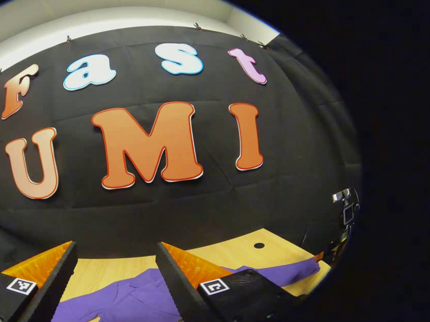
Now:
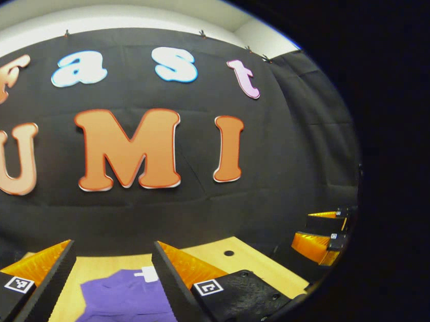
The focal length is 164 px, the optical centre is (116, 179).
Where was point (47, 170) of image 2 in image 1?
[69, 172]
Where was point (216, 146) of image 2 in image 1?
[234, 133]
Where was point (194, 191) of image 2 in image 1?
[218, 182]
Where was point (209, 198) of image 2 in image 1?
[234, 188]
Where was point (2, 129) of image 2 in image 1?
[22, 136]
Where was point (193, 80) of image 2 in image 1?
[200, 71]
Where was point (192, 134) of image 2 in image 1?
[209, 124]
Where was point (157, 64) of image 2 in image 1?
[162, 60]
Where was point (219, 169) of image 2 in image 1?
[240, 156]
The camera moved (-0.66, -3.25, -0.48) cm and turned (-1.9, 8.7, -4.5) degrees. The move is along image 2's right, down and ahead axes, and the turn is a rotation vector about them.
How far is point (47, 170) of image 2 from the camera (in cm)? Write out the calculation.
Same point in image 1: (69, 172)
Lens distortion: small
Corrected for the turn = (69, 172) rotated by (1.9, -8.7, 4.5) degrees = (41, 161)
Shift in y = 161 − 170 = -9 px, too small to triangulate
Estimated depth ≈ 58.2 cm
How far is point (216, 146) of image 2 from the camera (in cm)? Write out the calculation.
Same point in image 1: (234, 133)
Lens distortion: too large to triangulate
Estimated depth ≈ 53.4 cm
